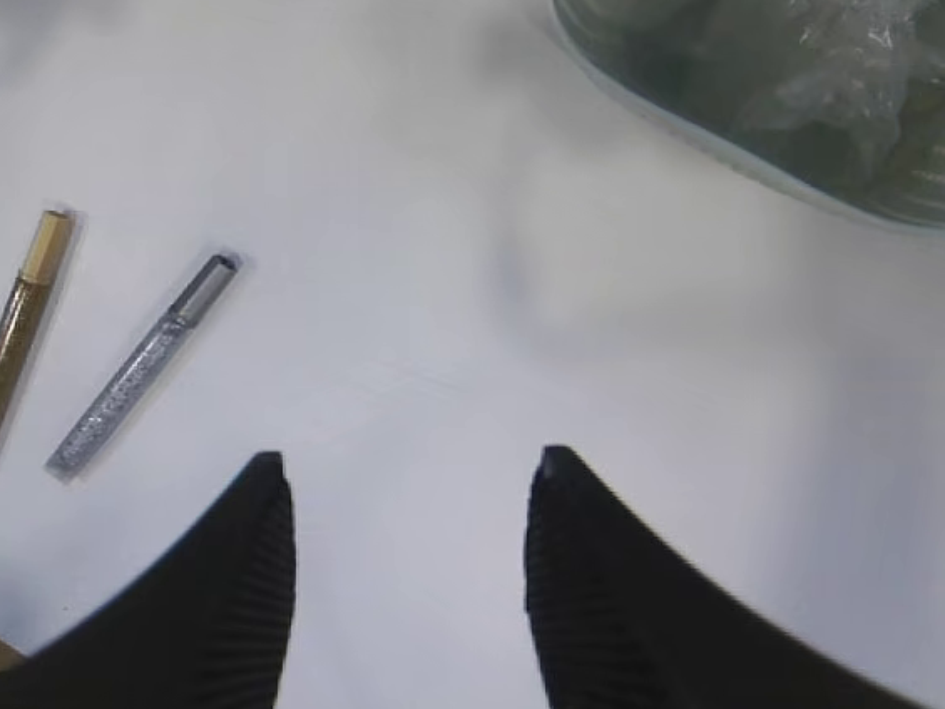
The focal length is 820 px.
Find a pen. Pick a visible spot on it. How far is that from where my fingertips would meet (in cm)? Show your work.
Where the fingertips would meet: at (405, 472), depth: about 12.1 cm
Pen: at (166, 338), depth: about 35.9 cm
Ahead = object depth - fingertip depth = 35.9 - 12.1 = 23.8 cm
Right of the fingertips: about -10.7 cm
Down from the fingertips: about -0.9 cm
Distance = sqrt(ahead^2 + right^2 + down^2) = sqrt(23.8^2 + (-10.7)^2 + (-0.9)^2) = 26.1 cm
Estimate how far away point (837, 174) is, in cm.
24.9
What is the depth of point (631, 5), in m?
0.309
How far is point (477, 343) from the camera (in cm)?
33.5
